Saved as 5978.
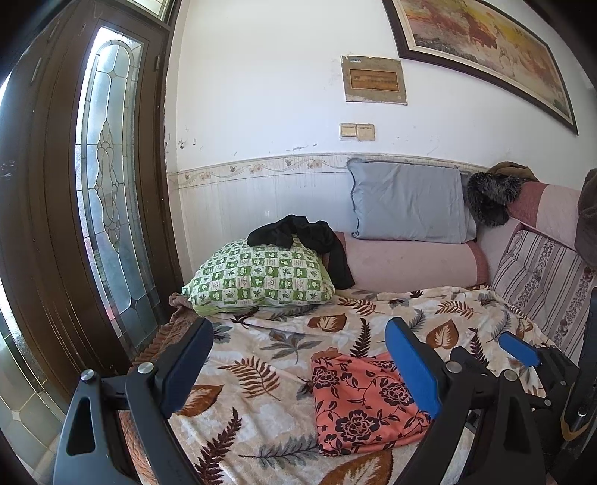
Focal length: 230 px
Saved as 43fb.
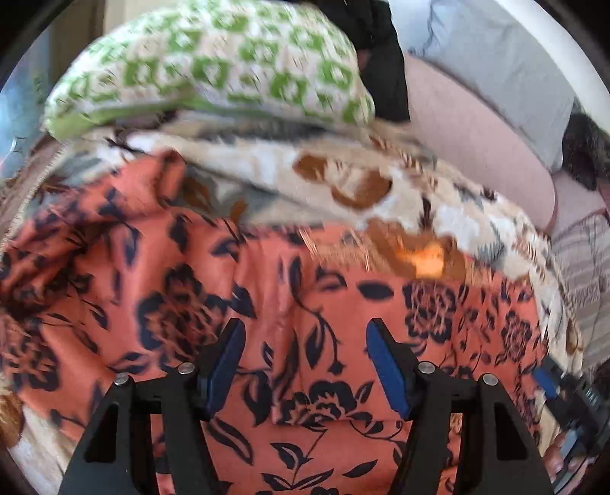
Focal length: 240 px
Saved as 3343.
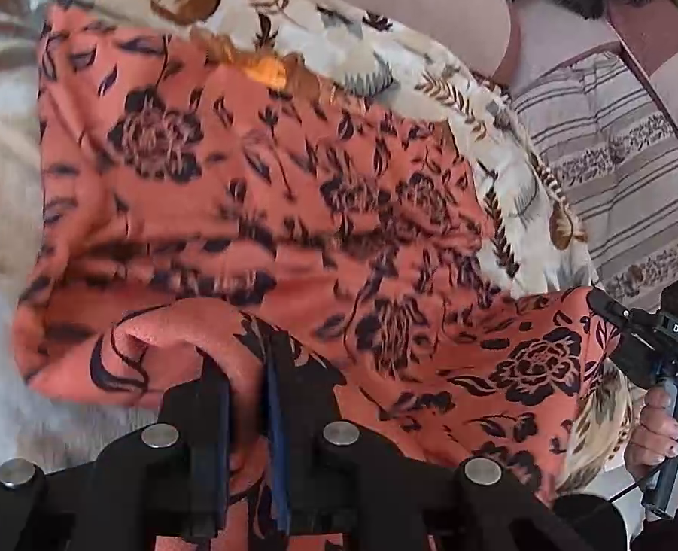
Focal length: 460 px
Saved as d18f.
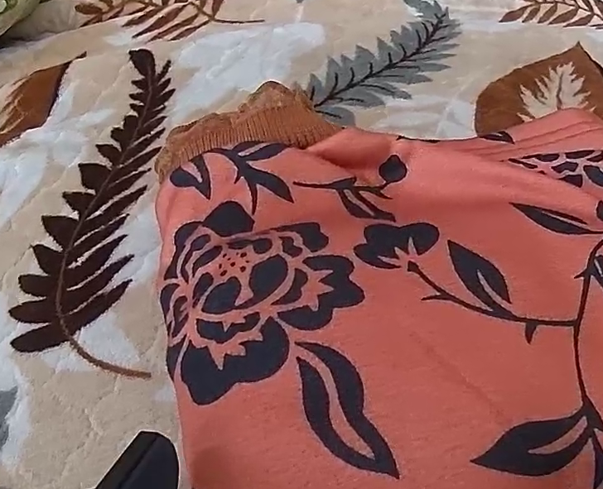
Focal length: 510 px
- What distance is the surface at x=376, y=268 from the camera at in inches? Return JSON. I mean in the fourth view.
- {"answer_in": 5.6}
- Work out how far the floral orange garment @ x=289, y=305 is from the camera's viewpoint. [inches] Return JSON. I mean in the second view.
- {"answer_in": 6.1}
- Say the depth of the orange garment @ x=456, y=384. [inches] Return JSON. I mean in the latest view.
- {"answer_in": 4.4}
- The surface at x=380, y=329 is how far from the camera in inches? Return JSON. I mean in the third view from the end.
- {"answer_in": 3.8}
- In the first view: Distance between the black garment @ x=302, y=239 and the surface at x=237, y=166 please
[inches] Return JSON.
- {"answer_in": 21.7}
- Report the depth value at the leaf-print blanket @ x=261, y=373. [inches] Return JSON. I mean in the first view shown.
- {"answer_in": 20.6}
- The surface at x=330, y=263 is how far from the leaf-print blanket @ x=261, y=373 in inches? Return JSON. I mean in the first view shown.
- {"answer_in": 20.5}
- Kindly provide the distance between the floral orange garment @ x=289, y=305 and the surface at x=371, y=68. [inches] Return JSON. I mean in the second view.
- {"answer_in": 16.5}
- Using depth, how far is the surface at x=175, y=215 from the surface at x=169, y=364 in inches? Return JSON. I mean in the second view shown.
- {"answer_in": 3.9}
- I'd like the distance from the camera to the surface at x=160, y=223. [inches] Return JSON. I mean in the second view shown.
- {"answer_in": 5.3}
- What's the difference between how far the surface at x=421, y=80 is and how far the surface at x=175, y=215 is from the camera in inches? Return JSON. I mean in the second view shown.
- {"answer_in": 6.2}
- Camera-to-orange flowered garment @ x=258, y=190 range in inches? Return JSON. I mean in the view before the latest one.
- {"answer_in": 12.9}
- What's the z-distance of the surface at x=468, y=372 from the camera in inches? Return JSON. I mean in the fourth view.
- {"answer_in": 4.5}
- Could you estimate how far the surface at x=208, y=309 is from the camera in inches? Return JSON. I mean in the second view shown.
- {"answer_in": 5.7}
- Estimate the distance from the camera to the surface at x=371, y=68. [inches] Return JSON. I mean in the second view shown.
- {"answer_in": 11.7}
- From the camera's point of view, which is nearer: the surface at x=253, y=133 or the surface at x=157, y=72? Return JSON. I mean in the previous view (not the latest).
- {"answer": "surface at x=157, y=72"}
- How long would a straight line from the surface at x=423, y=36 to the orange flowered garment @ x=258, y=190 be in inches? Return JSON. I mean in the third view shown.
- {"answer_in": 22.7}
